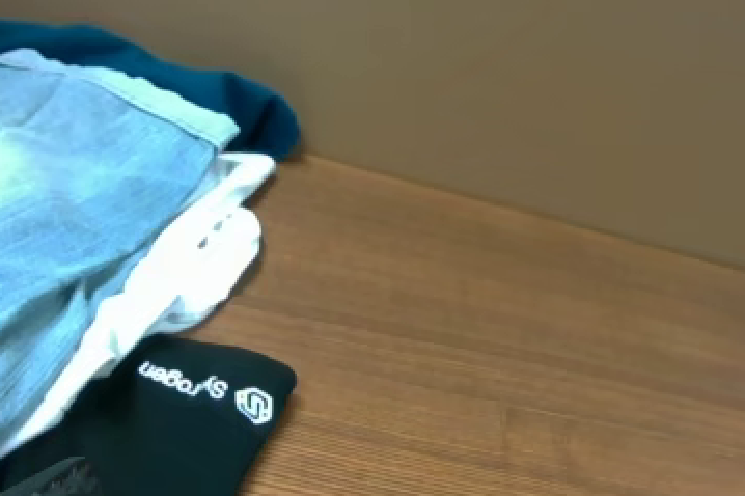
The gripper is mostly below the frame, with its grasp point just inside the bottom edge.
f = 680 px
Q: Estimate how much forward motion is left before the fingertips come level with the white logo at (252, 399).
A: 18.2 cm ahead.
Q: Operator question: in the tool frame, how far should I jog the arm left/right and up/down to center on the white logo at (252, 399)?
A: It's 8.5 cm to the left and 12.7 cm down in the gripper's frame.
